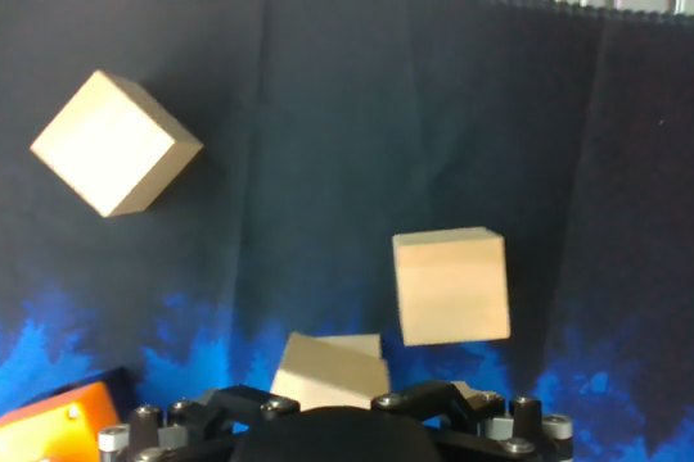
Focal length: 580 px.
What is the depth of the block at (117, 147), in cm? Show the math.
Real size ≈ 7.7 cm
Edge pixels: (68, 103), (163, 189)
Apparent size = √((163 - 68)² + (189 - 103)²) = 128 px
Depth = focal length · real size / apparent size = 580 · 7.7 / 128 = 34.9 cm
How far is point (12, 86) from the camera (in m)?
0.392
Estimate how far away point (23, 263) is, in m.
0.405
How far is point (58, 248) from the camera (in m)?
0.403
